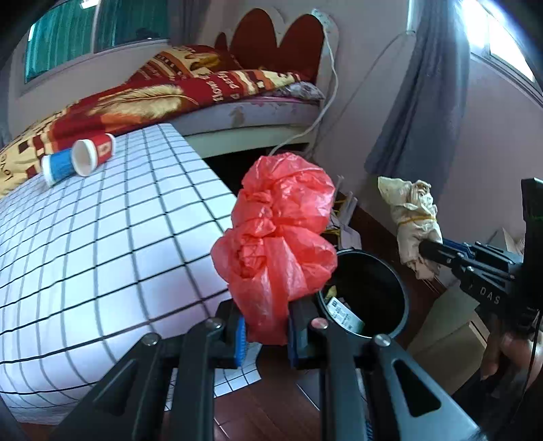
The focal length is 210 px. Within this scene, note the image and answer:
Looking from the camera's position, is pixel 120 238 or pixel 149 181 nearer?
pixel 120 238

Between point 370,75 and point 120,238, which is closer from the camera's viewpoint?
point 120,238

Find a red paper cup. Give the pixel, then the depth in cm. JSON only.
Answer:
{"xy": [97, 154], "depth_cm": 26.4}

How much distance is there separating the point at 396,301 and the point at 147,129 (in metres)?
0.783

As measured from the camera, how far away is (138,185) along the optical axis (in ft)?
0.826

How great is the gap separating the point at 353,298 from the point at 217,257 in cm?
58.3

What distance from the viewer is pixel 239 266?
9.4 centimetres

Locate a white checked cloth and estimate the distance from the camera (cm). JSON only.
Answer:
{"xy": [102, 231], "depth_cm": 18.6}

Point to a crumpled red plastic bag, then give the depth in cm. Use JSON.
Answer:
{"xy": [278, 244], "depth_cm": 9.3}

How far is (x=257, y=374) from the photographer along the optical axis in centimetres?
45.2

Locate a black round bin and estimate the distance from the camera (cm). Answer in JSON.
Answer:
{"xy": [370, 295], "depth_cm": 52.3}

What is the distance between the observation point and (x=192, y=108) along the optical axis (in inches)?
20.69

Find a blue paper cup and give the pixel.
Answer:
[59, 168]

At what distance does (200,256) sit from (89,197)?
0.226 meters

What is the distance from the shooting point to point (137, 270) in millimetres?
159

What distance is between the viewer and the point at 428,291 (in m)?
0.683

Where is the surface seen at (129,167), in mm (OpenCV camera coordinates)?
(-233, -111, 289)

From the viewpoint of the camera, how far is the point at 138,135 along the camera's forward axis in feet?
1.343

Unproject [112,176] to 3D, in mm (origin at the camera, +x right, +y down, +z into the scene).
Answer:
(-253, -91, 267)

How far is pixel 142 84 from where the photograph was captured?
62.8cm

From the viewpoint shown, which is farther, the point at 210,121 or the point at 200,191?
the point at 210,121

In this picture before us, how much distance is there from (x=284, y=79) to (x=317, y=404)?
110.2cm
